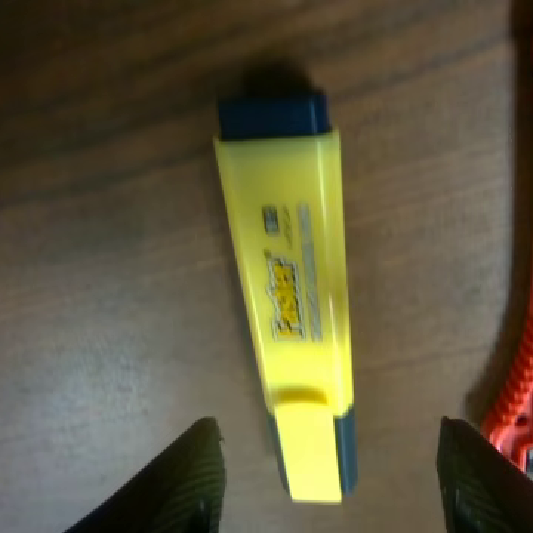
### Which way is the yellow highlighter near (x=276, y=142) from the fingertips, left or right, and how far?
Left: 1.1 cm.

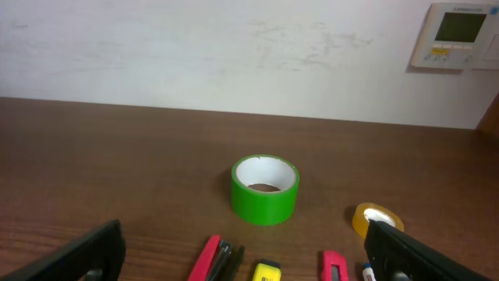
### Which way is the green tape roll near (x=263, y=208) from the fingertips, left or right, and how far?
Right: 1.9 cm.

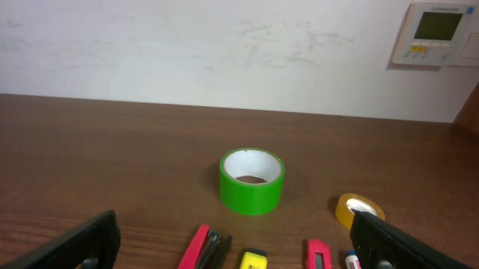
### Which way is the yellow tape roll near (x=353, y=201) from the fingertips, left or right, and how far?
Right: 15.6 cm.

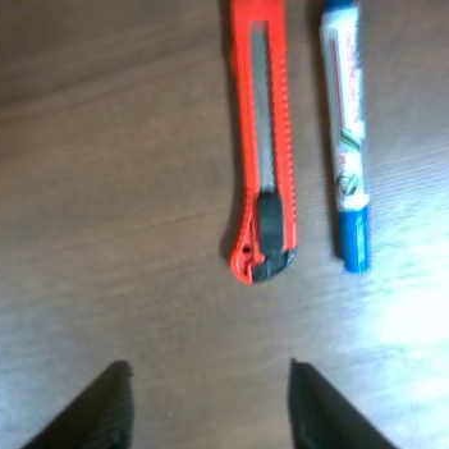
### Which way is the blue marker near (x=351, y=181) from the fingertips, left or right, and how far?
Right: 6.9 cm.

